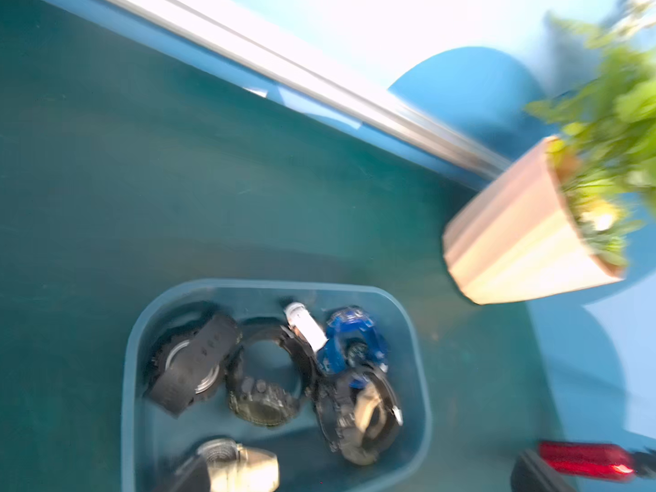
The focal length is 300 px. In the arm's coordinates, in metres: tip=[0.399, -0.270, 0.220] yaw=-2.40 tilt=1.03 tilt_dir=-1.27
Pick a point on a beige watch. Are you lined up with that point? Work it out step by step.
Beige watch: pixel (244, 472)
Where the gripper would land if lowered vertically: (216, 431)
Gap right in the image: about 0.010 m
Gap up in the image: about -0.021 m
Image right, in the arm's axes = (cos(yaw), sin(yaw)) = (cos(-2.40), sin(-2.40)) = (-0.737, -0.675)
Image up, in the arm's axes = (-sin(yaw), cos(yaw)) = (0.675, -0.737)
Move = gap right * image right + gap up * image up = 0.010 * (-0.737, -0.675) + (-0.021) * (0.675, -0.737) = (-0.022, 0.009) m
Goal = tip + move = (0.399, -0.270) + (-0.022, 0.009) = (0.377, -0.261) m
Length of the move = sqrt((-0.022)^2 + 0.009^2) = 0.024 m
Lined up (within 0.02 m)? 0.024 >= 0.02, so no
